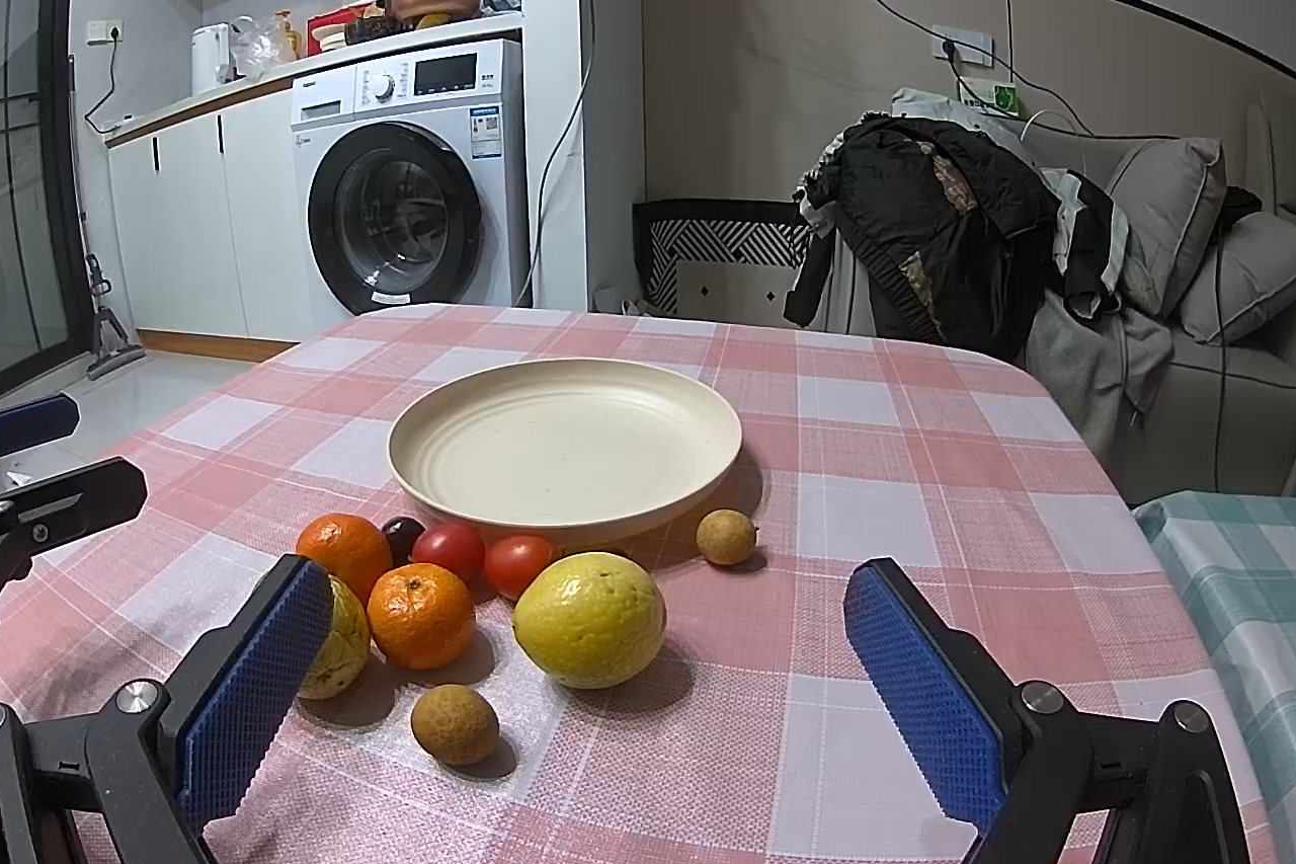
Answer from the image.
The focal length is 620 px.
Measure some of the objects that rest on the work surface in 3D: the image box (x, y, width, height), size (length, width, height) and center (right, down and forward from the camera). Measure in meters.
1. yellow lemon: [513, 552, 153, 137], [0.048, 0.029, 0.048], [-0.018, 0.072, 0.202] m

